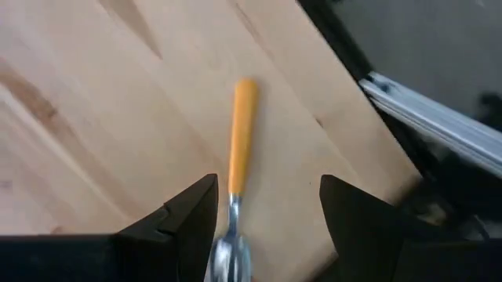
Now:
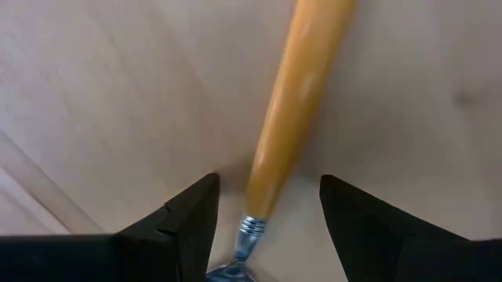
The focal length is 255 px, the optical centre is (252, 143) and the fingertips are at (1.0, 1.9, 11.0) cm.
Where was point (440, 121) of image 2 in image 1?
[314, 134]
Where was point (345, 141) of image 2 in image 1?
[274, 149]
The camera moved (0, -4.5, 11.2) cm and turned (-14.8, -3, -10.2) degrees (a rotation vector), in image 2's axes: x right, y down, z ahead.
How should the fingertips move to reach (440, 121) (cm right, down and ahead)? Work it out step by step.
Match in image 1: (314, 134)
Lens distortion: small
Corrected for the turn = (314, 134) rotated by (14.8, 3, 10.2) degrees = (338, 79)
Shift in x = 338 - 440 = -102 px
Pixels from centre = 338 - 252 = 86 px
Depth = (focal length · move right - pixels from centre · move ahead) / shift = (255 · 0 - 86 · 11.2) / (-102) = (0 - 963.2) / (-102) = -963.2 / (-102) = 9.4 cm
Right of the camera = (x - centre x) · depth / focal length = (440 - 252) · 9.4 / 255 = 6.9 cm
Down from the camera = (y - centre y) · depth / focal length = (121 - 143) · 9.4 / 255 = -0.8 cm
Offset = (right, down, depth) - fingertips = (6.9, -0.8, 9.4) - (1.0, 1.9, 11.0) = (5.9, -2.7, -1.6) cm
Is that point where the fingertips would close? no
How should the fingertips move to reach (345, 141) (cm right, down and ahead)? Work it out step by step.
Match in image 1: (274, 149)
Lens distortion: small
Corrected for the turn = (274, 149) rotated by (14.8, 3, 10.2) degrees = (293, 87)
Shift in y = 87 - 141 = -54 px
Pixels from centre = 87 - 143 = -56 px
Depth = (focal length · move down - pixels from centre · move ahead) / shift = (255 · (-4.5) - (-56) · 11.2) / (-54) = (-1147.5 - (-627.2)) / (-54) = -520.3 / (-54) = 9.6 cm
Right of the camera = (x - centre x) · depth / focal length = (345 - 252) · 9.6 / 255 = 3.5 cm
Down from the camera = (y - centre y) · depth / focal length = (141 - 143) · 9.6 / 255 = -0.1 cm
Offset = (right, down, depth) - fingertips = (3.5, -0.1, 9.6) - (1.0, 1.9, 11.0) = (2.5, -2.0, -1.4) cm
Is that point where the fingertips would close? no
